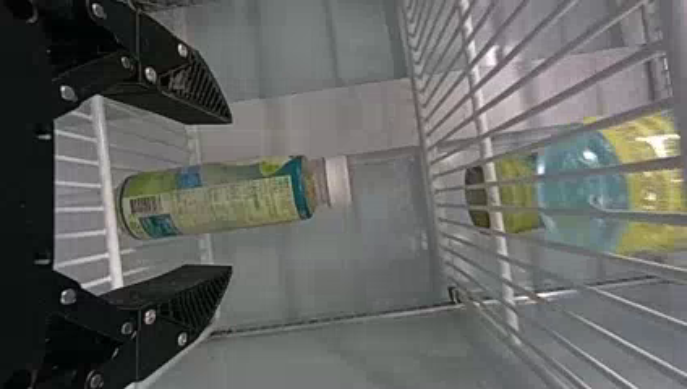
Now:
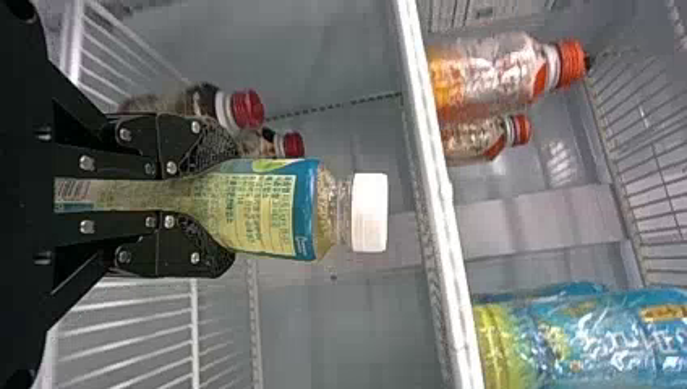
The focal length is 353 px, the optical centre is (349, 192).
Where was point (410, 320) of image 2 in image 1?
[403, 213]
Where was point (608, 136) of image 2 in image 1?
out of view
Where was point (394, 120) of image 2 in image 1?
out of view
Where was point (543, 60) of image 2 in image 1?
out of view
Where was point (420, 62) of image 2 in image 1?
out of view
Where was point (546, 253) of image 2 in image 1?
[561, 131]
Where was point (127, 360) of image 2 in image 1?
out of view
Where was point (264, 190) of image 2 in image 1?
moved
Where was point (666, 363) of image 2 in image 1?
out of view
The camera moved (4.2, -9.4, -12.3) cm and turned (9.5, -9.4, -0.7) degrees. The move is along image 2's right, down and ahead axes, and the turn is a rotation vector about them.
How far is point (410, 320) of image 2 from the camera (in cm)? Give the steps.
Same point in image 1: (403, 213)
Lens distortion: small
Without the rotation = (403, 213) rotated by (-9.5, 9.4, 0.7) degrees = (466, 276)
Shift in x = 466 - 410 = 56 px
Pixels from centre = 466 - 349 = 117 px
Depth = (focal length * move right - pixels from centre * move ahead) / shift = (353 * 4.2 - 117 * (-12.3)) / 56 = (1482.6 - (-1439.1)) / 56 = 2921.7 / 56 = 52.2 cm
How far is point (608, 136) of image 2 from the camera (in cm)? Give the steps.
Same point in image 1: out of view, so can't triangulate
Estimated depth ≈ 50.1 cm
